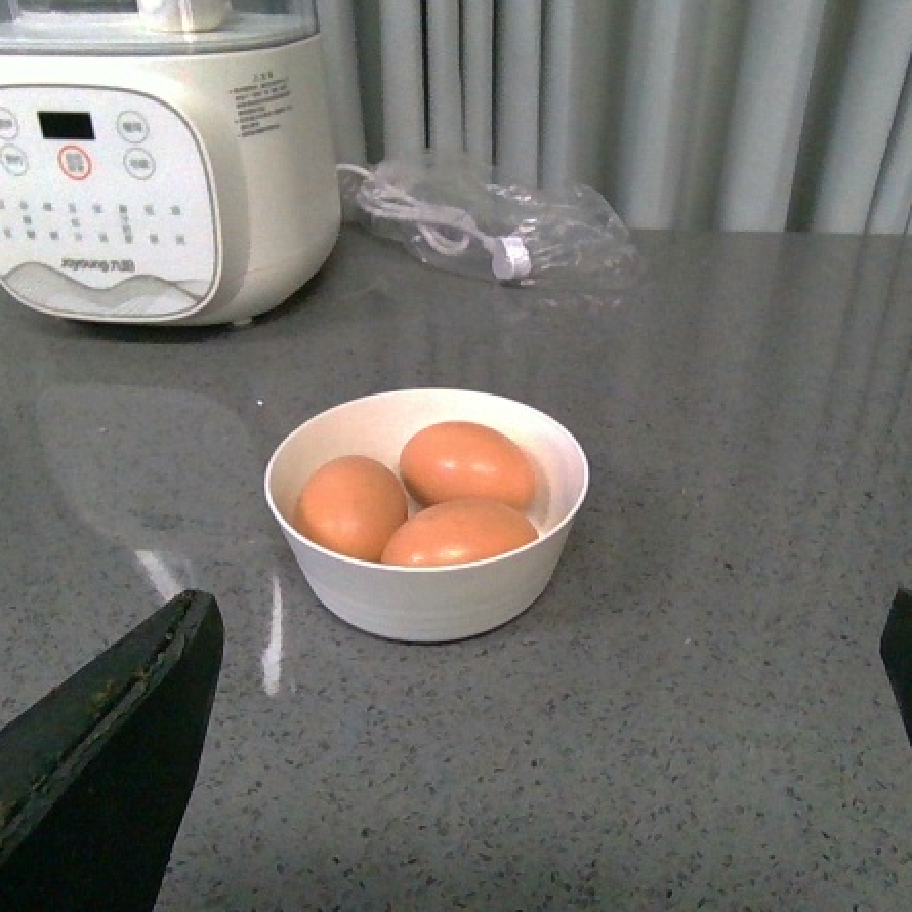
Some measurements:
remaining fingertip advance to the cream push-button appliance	37.3 cm
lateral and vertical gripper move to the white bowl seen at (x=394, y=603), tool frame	Left 3.4 cm; down 11.5 cm
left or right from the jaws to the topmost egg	Left
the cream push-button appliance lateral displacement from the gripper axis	Left 18.3 cm
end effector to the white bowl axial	12.9 cm
